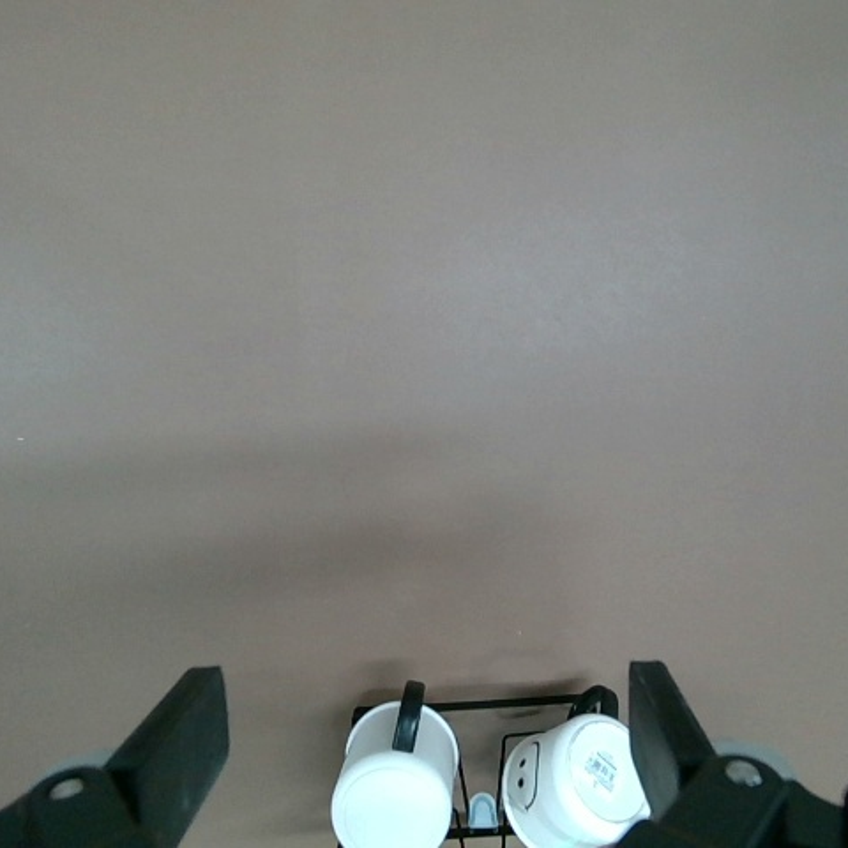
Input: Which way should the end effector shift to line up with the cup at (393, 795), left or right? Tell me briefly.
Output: Left, I think.
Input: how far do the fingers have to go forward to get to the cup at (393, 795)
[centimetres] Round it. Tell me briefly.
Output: 29 centimeters in the pointing direction.
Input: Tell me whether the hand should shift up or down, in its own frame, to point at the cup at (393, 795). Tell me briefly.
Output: Go down.
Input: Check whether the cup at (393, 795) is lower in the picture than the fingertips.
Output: Yes.
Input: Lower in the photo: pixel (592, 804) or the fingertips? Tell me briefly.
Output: In the photo, pixel (592, 804) appears lower than the fingertips.
